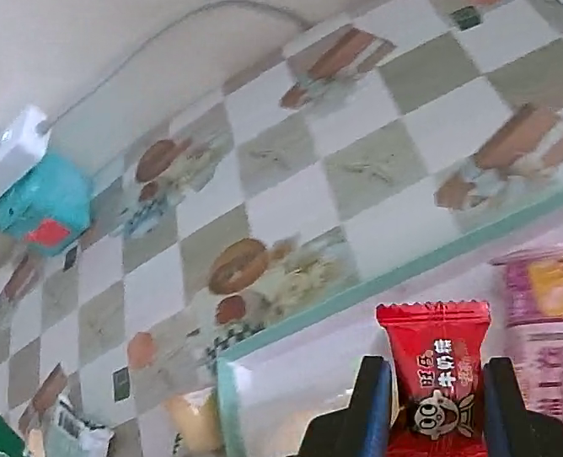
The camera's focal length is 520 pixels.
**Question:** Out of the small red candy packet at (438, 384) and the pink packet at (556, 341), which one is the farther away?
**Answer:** pink packet

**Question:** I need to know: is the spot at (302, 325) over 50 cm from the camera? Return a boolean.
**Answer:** False

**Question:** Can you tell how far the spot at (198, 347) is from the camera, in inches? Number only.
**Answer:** 14.2

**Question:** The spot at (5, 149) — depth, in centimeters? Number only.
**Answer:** 42.4

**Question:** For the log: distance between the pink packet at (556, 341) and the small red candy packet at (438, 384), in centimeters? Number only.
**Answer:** 12.0

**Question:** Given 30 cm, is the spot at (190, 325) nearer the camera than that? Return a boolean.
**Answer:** False

